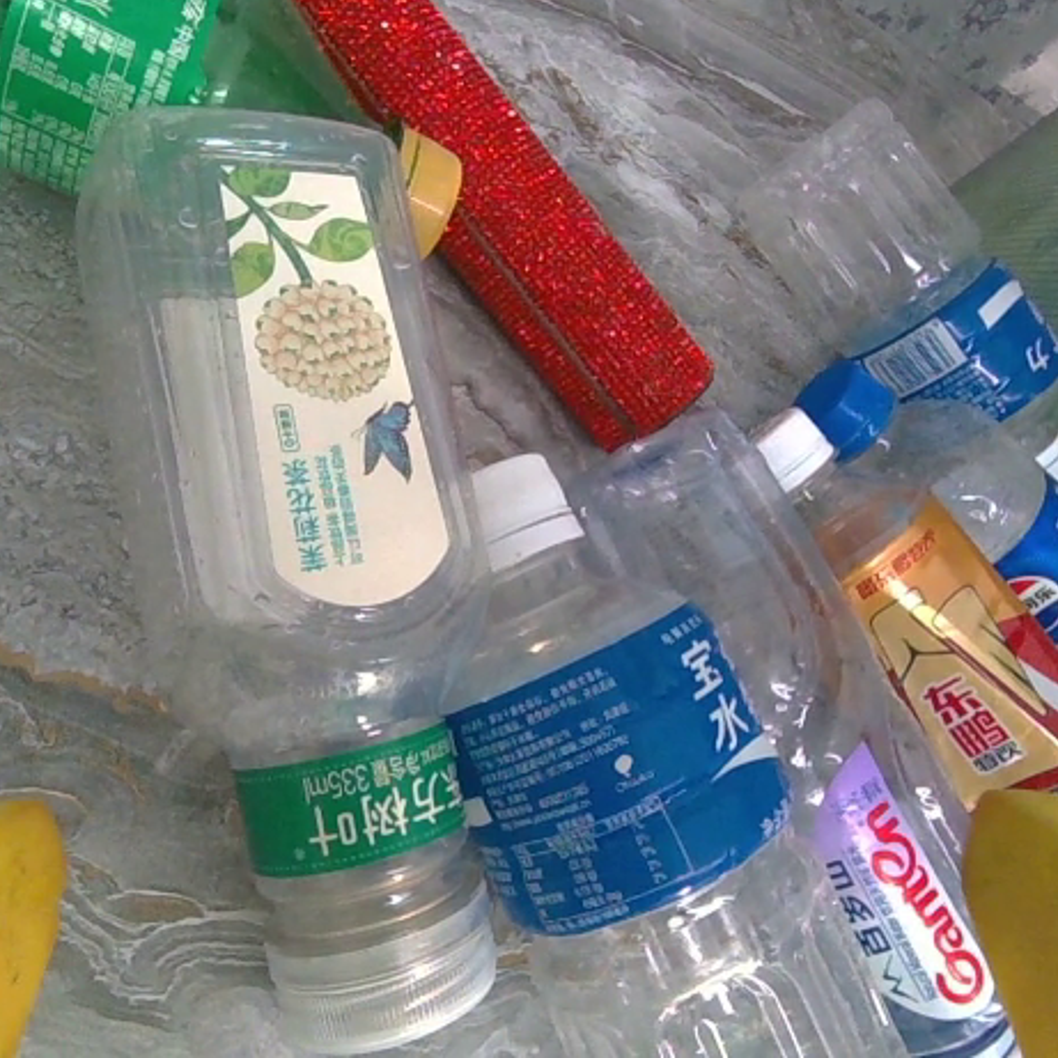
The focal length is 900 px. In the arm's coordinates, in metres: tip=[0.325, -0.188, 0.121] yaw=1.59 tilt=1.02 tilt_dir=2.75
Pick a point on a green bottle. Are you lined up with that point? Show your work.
Green bottle: at (26, 49)
Where the gripper would land if lowered vertically: (264, 880)
Offset right in the image ≈ -0.067 m
Offset up in the image ≈ 0.131 m
Image right, in the arm's axes = (cos(yaw), sin(yaw)) = (cos(1.59), sin(1.59)) = (-0.019, 1.000)
Image up, in the arm's axes = (-sin(yaw), cos(yaw)) = (-1.000, -0.019)
Move = offset right × image right + offset up × image up = -0.067 × (-0.019, 1.000) + 0.131 × (-1.000, -0.019) = (-0.130, -0.069) m
New position = tip + move = (0.325, -0.188) + (-0.130, -0.069) = (0.195, -0.257) m
Distance to move = √((-0.130)² + (-0.069)²) = 0.147 m
Lined up (within 0.02 m)? 0.147 ≥ 0.02, so no
